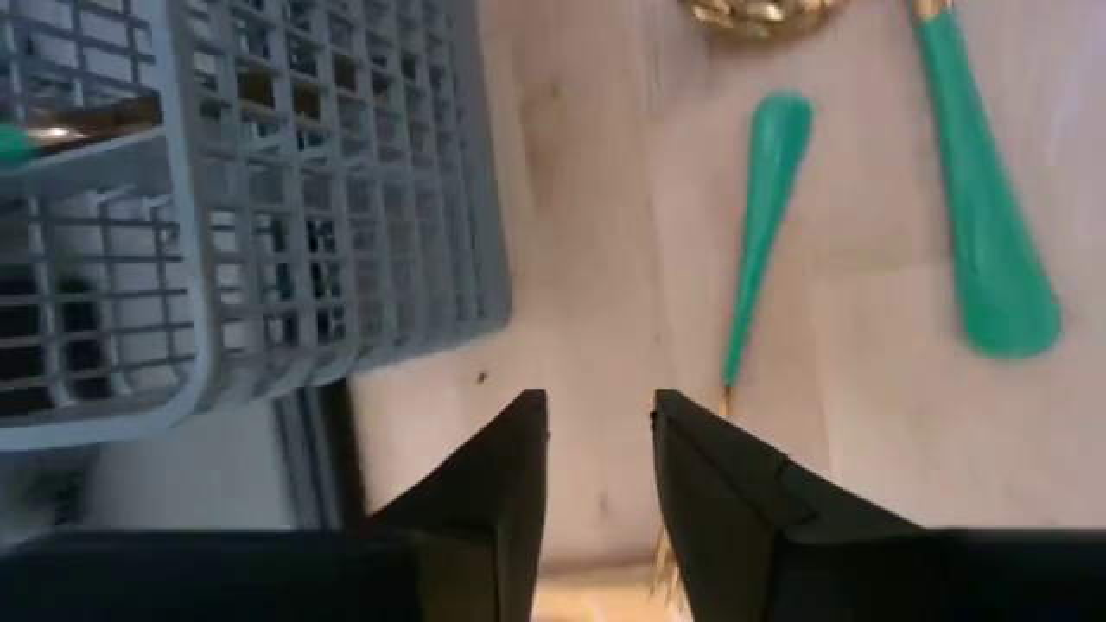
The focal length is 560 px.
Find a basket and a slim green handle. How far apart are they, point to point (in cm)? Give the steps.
Basket: pixel (251, 247), depth ≈ 13.3 cm
Slim green handle: pixel (1004, 287), depth ≈ 16.0 cm
Difference in the image plane ≈ 20.3 cm
Depth difference = 16.0 - 13.3 = 2.7 cm
Total distance = sqrt(difference in the image plane^2 + depth difference^2) = sqrt(20.3^2 + 2.7^2) = 20.5 cm
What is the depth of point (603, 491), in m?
0.23
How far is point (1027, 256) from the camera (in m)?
0.16
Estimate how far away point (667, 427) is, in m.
0.10
